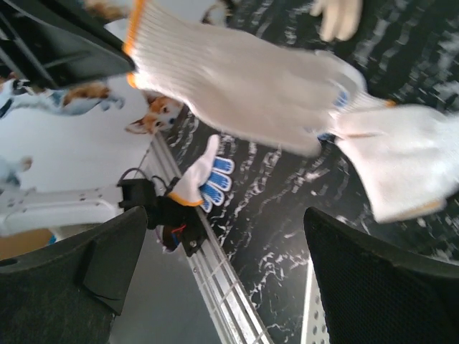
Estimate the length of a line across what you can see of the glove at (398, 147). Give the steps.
Real span ≈ 12.9 cm
Edge pixels: (394, 106), (406, 218)
Span in the image = √((406 - 394)² + (218 - 106)²) = 113 px
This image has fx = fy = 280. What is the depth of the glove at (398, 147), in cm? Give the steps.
Depth = focal length · real span / span in the image = 280 · 12.9 / 113 = 32.0 cm
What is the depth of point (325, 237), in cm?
11.6
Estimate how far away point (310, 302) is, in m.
0.28
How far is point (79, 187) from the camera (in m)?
0.83
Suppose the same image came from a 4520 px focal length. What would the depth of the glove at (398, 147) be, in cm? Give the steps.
Depth = focal length · real span / span in the image = 4520 · 12.9 / 113 = 516.0 cm
